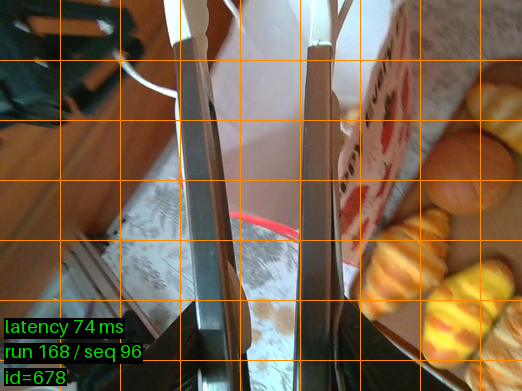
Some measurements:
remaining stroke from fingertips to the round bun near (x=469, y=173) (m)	0.246
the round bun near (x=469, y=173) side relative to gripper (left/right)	right
